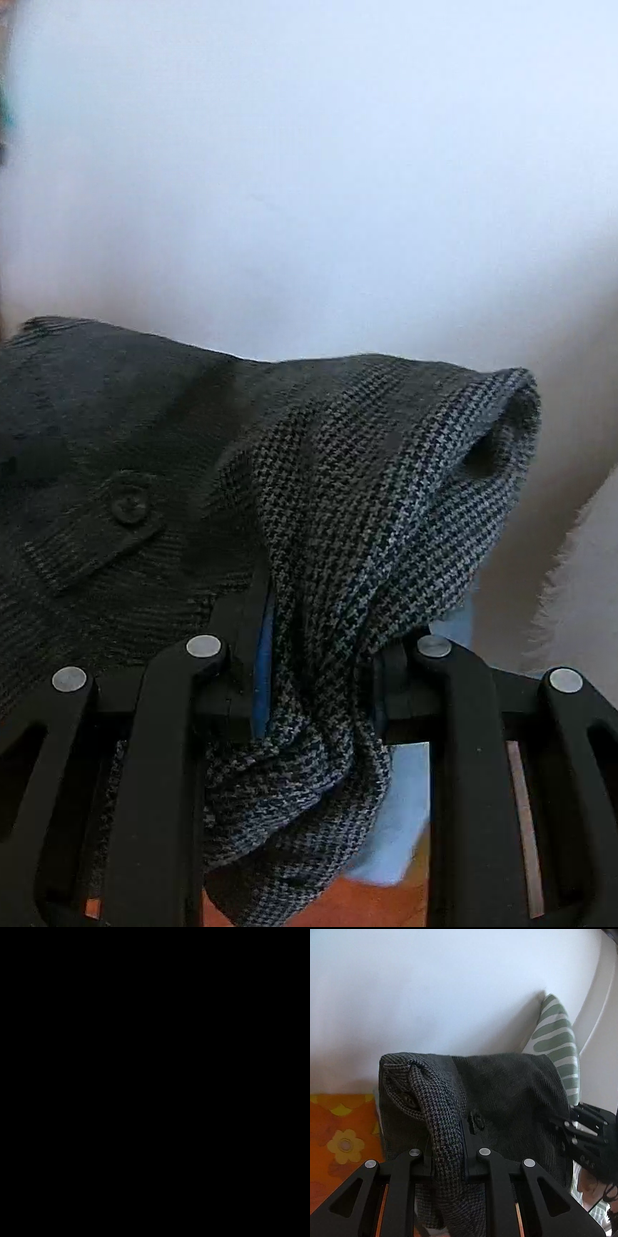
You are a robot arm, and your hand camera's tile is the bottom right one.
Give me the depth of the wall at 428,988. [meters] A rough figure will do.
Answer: 0.20 meters.
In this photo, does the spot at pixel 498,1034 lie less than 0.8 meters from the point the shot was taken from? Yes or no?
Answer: Yes.
